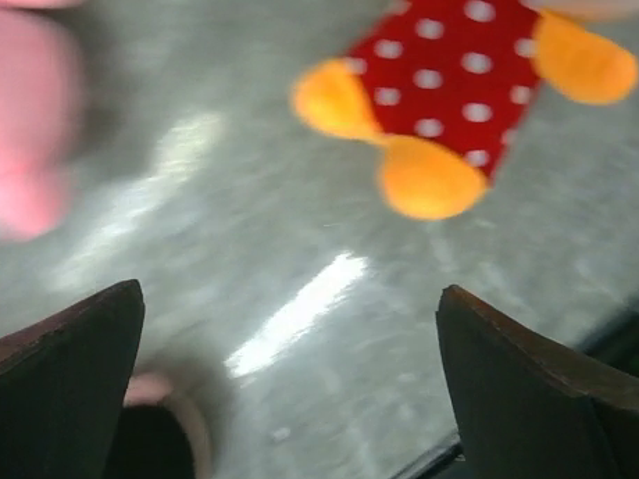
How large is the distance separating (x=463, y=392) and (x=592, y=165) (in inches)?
8.29

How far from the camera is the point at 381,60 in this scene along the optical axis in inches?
9.23

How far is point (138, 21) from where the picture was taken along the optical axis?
27.8 centimetres

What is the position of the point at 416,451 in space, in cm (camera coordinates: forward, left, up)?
(34.9, -6.1, -13.5)

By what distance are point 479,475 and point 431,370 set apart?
22.2 centimetres

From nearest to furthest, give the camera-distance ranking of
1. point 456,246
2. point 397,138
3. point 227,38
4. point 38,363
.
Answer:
point 38,363, point 397,138, point 227,38, point 456,246

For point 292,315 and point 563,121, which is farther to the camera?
point 292,315

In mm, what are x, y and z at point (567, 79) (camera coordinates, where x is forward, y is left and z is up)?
(206, -93, 60)

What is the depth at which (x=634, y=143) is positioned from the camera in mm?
283

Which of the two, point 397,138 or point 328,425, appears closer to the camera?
point 397,138

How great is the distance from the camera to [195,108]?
290mm

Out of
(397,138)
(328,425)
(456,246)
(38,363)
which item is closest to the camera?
(38,363)

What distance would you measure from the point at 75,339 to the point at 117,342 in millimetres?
23

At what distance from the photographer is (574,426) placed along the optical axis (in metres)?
0.073

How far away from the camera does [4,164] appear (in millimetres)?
232

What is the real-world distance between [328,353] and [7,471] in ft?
0.837

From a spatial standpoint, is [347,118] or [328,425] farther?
[328,425]

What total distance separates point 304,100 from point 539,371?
0.617 ft

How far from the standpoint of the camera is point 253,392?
342 mm

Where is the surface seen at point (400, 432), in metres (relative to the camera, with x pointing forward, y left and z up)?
(0.345, -0.051, -0.121)

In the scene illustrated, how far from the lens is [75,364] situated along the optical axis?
0.106 metres

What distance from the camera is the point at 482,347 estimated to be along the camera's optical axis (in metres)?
0.110

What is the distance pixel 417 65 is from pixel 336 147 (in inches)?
3.06
